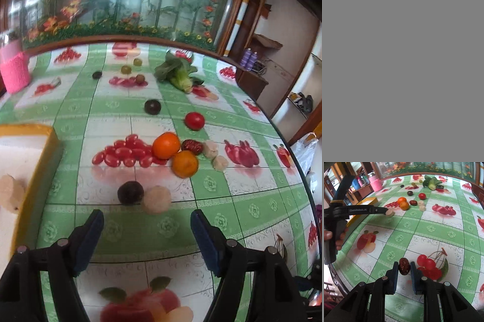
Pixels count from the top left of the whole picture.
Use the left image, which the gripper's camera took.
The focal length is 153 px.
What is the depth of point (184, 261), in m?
0.131
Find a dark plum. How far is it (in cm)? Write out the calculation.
Pixel: (130, 193)
Opposite edges: (117, 197), (143, 188)
Size in pixels = √((143 − 117)² + (197 − 188)²) = 28 px
Real size ≈ 2.6 cm
Depth = focal length × real size ÷ size in pixels = 153 × 2.6 ÷ 28 = 14.2 cm
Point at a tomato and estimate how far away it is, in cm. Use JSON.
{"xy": [194, 121], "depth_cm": 22.0}
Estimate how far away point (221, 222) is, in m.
0.161
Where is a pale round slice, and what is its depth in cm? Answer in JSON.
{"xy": [157, 200], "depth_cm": 14.8}
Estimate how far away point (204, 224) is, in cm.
9.2
